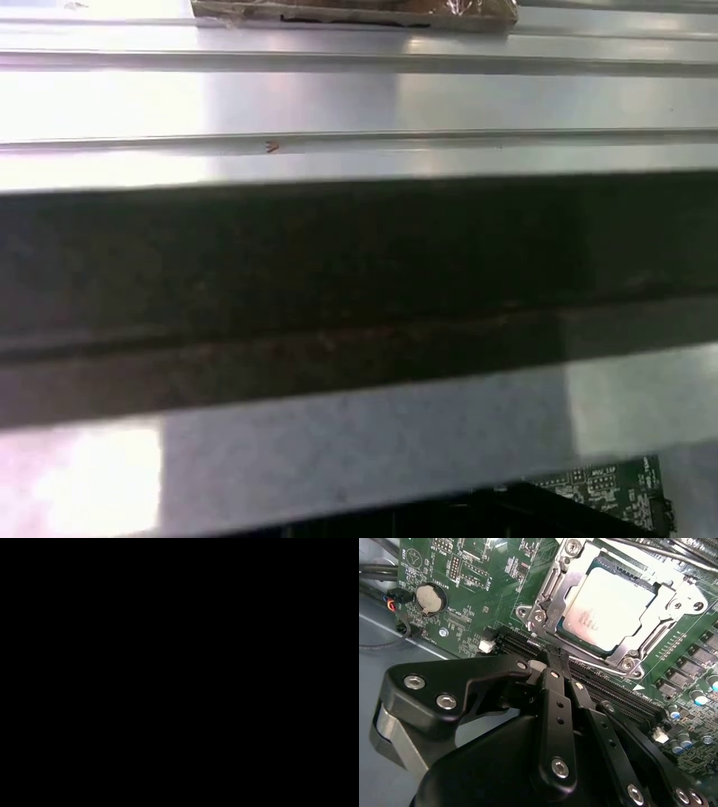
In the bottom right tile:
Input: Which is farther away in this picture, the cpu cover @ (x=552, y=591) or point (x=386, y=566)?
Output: Point (x=386, y=566)
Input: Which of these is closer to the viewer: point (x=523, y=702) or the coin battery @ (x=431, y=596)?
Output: Point (x=523, y=702)
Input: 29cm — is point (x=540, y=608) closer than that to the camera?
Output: Yes
